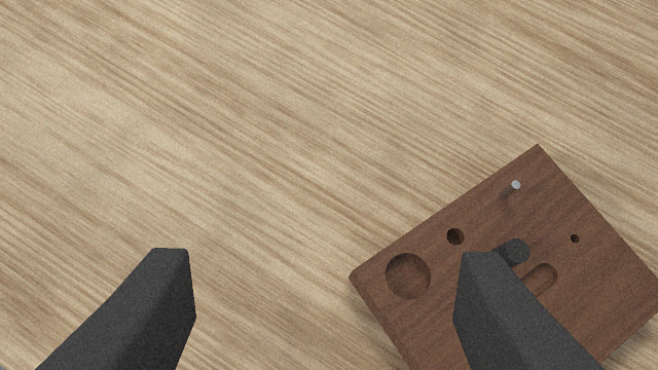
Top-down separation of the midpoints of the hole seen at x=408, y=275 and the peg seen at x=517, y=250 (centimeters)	6
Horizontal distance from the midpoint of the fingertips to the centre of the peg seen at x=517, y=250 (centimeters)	13
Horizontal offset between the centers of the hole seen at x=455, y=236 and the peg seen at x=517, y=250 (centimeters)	3
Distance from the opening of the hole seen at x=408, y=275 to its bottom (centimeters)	1
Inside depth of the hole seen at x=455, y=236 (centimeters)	1
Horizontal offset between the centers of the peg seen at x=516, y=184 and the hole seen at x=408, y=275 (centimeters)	9
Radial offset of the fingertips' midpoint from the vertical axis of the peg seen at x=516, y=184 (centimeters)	16
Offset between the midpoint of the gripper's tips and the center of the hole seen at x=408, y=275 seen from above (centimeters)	7
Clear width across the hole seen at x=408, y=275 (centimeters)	3
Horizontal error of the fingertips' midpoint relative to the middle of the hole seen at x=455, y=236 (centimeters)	11
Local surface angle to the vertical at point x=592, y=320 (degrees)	90
